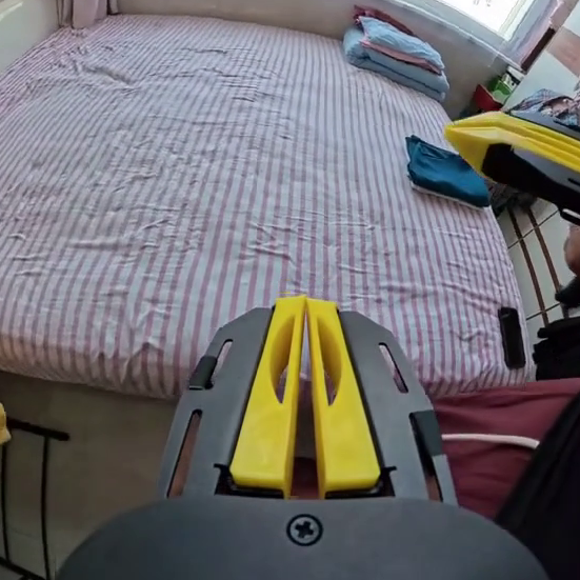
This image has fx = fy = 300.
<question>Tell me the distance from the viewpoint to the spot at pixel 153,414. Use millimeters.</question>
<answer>1101 mm</answer>
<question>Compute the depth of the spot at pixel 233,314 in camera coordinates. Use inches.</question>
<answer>26.2 in</answer>
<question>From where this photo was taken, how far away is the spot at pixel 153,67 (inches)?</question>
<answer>44.3 in</answer>
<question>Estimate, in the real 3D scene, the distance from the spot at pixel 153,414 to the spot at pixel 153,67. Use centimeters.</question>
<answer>161.3 cm</answer>
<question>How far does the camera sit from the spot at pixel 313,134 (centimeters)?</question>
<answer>110.3 cm</answer>
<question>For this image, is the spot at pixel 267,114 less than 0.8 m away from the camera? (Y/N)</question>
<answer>N</answer>
